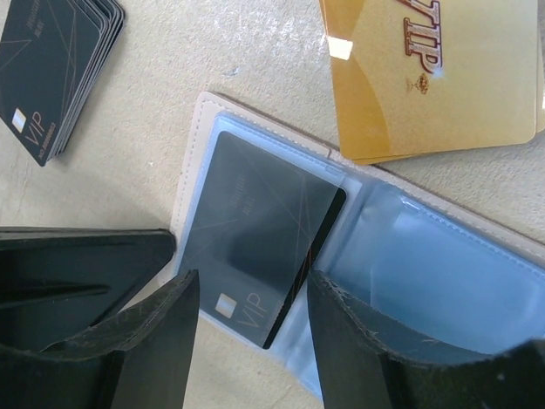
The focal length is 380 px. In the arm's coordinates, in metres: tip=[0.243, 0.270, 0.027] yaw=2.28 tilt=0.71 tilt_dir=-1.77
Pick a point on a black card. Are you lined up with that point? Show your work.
Black card: pixel (269, 208)
Where the gripper would land if lowered straight down: (266, 269)
Offset right in the picture: about 0.002 m
Offset up in the picture: about 0.026 m
Picture right, in the arm's axes = (cos(yaw), sin(yaw)) = (cos(2.28), sin(2.28)) = (-0.651, 0.759)
Picture up, in the arm's axes = (-sin(yaw), cos(yaw)) = (-0.759, -0.651)
Move = offset right * picture right + offset up * picture up = 0.002 * (-0.651, 0.759) + 0.026 * (-0.759, -0.651) = (-0.021, -0.015) m
Goal = tip + move = (0.243, 0.270) + (-0.021, -0.015) = (0.222, 0.255) m
Distance to move = sqrt((-0.021)^2 + (-0.015)^2) = 0.026 m
Lined up (within 0.02 m)? 0.026 >= 0.02, so no
